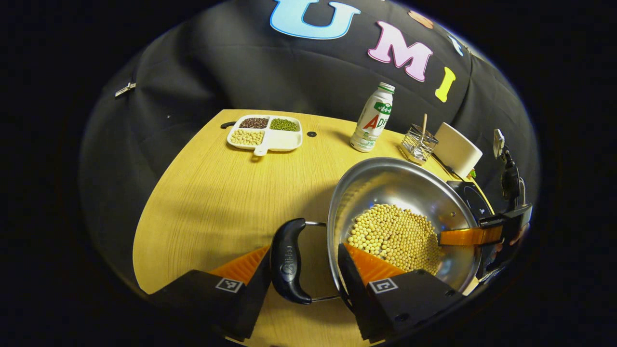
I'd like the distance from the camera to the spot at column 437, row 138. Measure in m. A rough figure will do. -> 0.48 metres
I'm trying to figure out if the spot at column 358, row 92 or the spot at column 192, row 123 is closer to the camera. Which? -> The spot at column 192, row 123
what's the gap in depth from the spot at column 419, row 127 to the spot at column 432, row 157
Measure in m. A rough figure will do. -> 0.09 metres
